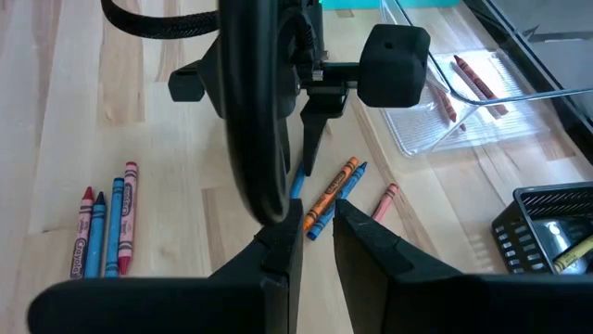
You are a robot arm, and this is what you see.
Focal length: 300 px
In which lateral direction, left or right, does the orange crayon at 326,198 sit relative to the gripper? Right
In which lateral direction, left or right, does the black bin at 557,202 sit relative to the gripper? Right
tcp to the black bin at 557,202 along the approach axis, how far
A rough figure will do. Approximately 13 cm
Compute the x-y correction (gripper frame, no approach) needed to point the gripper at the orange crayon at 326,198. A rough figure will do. Right 2 cm and down 6 cm
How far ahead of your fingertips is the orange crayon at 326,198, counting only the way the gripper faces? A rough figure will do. Approximately 14 cm
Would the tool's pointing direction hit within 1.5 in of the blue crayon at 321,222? No
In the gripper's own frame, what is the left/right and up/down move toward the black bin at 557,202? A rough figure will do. Right 21 cm and down 6 cm
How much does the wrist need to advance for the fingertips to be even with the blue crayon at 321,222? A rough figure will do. Approximately 12 cm
